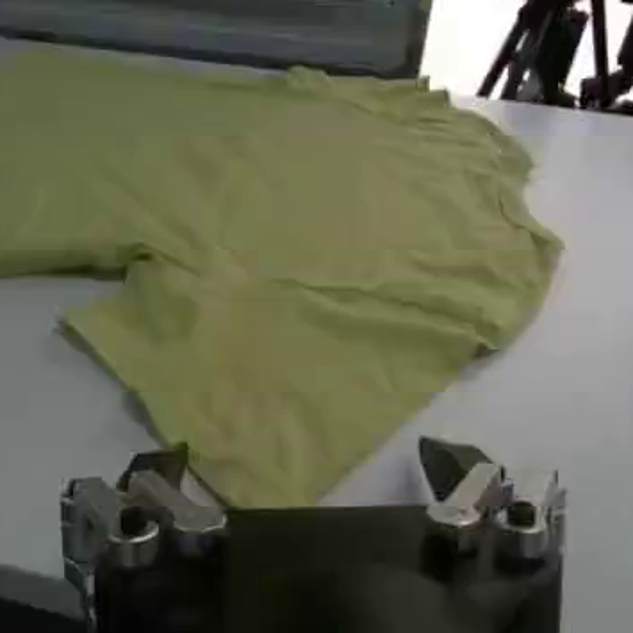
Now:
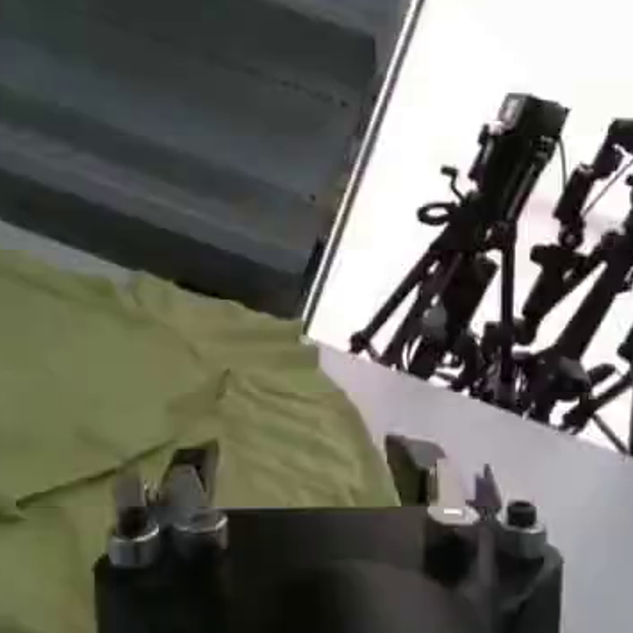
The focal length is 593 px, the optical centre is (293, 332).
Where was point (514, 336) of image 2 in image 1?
[612, 87]
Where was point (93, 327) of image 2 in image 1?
[286, 104]
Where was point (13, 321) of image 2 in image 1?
[235, 109]
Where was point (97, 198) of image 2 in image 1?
[208, 47]
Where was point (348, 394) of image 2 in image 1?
[480, 117]
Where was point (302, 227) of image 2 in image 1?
[391, 30]
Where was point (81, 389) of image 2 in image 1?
[302, 134]
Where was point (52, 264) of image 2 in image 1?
[235, 75]
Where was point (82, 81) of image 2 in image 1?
out of view
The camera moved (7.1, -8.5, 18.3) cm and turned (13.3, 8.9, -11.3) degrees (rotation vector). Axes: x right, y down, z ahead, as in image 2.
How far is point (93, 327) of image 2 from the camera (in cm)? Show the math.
Match in image 1: (286, 104)
Lens distortion: small
Without the rotation = (286, 104) rotated by (-13.3, -8.9, 11.3) degrees = (226, 244)
Parallax in x = 226 − 93 = 133 px
Pixels from centre = 226 − 293 = -67 px
Depth = (focal length × move right − pixels from centre × move ahead) / parallax = (593 × 7.1 − (-67) × 18.3) / 133 = (4210.3 − (-1226.1)) / 133 = 5436.4 / 133 = 40.9 cm
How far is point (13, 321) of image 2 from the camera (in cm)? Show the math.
Match in image 1: (235, 109)
Lens distortion: small
Without the rotation = (235, 109) rotated by (-13.3, -8.9, 11.3) degrees = (177, 237)
Parallax in x = 177 − 13 = 164 px
Pixels from centre = 177 − 293 = -116 px
Depth = (focal length × move right − pixels from centre × move ahead) / parallax = (593 × 7.1 − (-116) × 18.3) / 164 = (4210.3 − (-2122.8)) / 164 = 6333.1 / 164 = 38.6 cm
